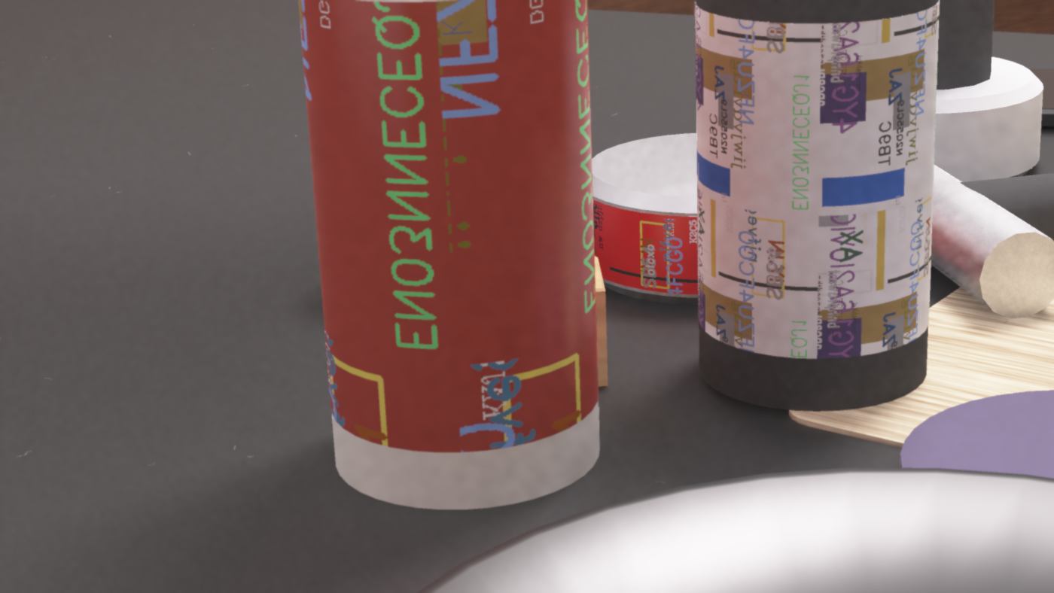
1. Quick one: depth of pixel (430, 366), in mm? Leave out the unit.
444
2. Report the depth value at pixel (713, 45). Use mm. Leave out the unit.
485
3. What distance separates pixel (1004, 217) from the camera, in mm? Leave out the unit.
566
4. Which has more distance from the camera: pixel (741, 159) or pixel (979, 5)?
pixel (979, 5)
